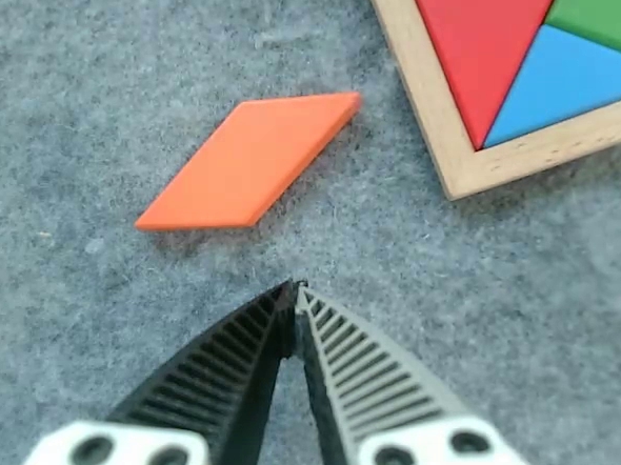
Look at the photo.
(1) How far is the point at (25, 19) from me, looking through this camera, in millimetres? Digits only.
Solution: 158
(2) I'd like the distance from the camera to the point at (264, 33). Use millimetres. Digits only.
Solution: 142
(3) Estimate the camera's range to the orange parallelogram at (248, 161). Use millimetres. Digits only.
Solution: 131
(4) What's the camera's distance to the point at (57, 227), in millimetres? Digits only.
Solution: 150
